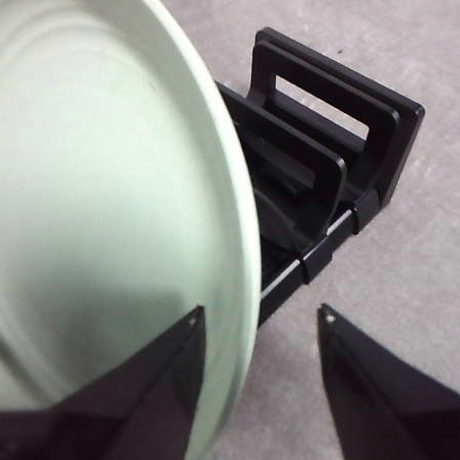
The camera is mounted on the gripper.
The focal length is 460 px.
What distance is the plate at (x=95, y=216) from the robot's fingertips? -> 8.2 cm
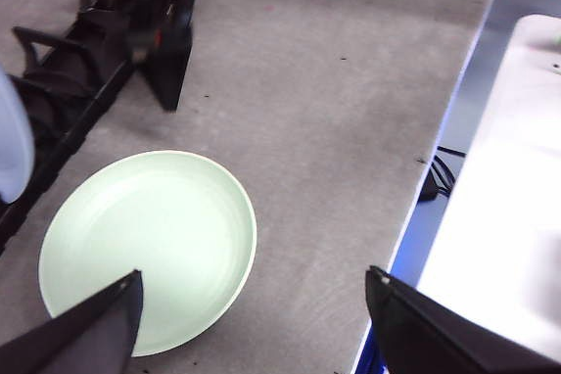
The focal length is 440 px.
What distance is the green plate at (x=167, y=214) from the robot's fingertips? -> 32.1 cm
